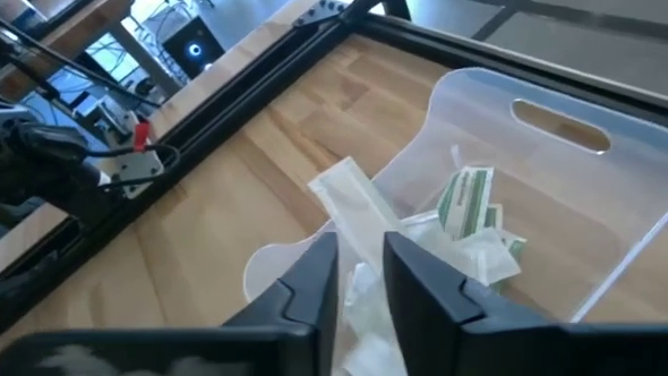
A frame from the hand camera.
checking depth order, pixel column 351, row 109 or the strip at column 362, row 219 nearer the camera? the strip at column 362, row 219
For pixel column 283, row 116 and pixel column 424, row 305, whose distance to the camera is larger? pixel column 283, row 116
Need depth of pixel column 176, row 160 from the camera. 420 mm
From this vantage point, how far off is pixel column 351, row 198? 236 mm
